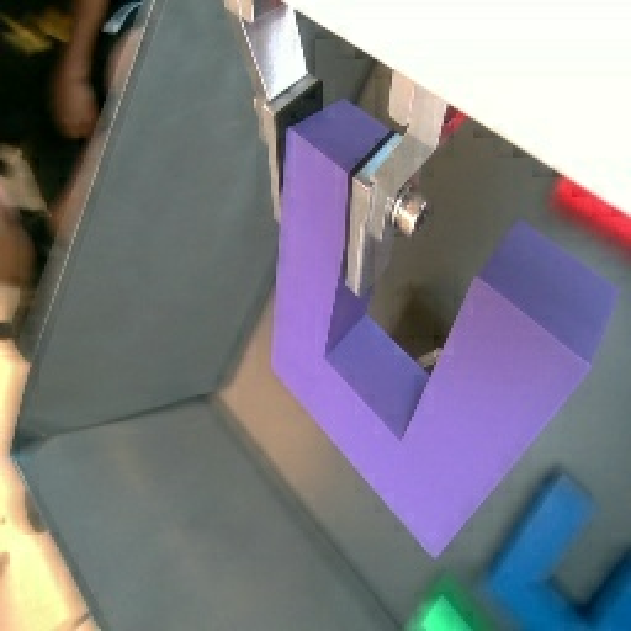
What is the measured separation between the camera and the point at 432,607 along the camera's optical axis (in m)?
0.350

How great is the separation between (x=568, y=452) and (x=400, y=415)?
0.283 m

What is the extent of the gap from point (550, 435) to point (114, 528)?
45.4 centimetres

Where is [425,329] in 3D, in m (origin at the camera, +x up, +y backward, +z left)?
(-0.011, -0.393, -0.119)

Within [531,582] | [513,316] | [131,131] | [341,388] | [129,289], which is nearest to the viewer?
[513,316]

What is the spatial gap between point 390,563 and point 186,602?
21.6 cm

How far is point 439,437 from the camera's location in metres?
0.133

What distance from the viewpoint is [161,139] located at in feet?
1.310

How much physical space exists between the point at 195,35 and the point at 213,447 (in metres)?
0.347

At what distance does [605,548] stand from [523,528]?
0.072 meters

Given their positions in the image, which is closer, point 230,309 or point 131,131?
point 131,131

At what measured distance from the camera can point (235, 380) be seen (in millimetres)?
491

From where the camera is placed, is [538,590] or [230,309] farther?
[230,309]

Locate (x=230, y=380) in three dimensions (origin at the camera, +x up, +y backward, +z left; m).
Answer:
(-0.063, -0.494, 0.100)

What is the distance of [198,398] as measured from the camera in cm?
50.9

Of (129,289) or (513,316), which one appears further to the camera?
(129,289)

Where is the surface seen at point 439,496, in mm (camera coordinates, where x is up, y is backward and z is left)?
(-51, -143, -49)

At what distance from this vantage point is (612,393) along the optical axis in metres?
0.333

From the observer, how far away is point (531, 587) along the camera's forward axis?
12.96 inches

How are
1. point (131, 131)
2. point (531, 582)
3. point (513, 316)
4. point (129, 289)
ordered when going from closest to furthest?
point (513, 316) < point (531, 582) < point (131, 131) < point (129, 289)

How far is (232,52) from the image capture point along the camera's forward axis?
1.289 ft

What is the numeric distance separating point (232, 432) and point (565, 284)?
436mm

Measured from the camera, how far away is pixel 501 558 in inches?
13.39
